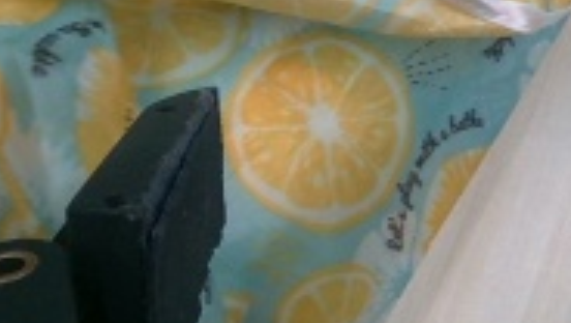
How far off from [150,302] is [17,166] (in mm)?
116

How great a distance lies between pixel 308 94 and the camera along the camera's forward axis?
0.584ft

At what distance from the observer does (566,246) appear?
0.228 meters

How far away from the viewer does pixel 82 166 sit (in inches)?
7.08

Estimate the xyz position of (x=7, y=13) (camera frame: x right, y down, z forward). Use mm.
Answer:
(-72, -39, 180)

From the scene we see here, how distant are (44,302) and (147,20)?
12.9 cm

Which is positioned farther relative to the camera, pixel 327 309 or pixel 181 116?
pixel 327 309

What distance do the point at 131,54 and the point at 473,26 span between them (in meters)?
0.092

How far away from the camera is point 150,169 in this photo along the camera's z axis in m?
0.081

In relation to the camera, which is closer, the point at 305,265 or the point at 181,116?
the point at 181,116

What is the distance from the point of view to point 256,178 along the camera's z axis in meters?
0.172

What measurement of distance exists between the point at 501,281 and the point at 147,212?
0.175 metres

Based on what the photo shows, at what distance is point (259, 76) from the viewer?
0.178 m

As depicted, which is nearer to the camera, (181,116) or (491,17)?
(181,116)

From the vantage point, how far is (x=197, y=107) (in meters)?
0.097

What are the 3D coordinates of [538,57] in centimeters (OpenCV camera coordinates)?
(8.2, -3.4, 21.0)

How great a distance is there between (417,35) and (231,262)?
0.077 m

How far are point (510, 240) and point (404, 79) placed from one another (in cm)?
7.9

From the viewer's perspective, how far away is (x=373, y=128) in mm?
181

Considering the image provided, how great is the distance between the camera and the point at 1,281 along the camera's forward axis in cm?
6.9

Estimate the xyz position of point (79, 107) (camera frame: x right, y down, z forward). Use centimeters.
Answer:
(-5.3, -1.5, 18.0)
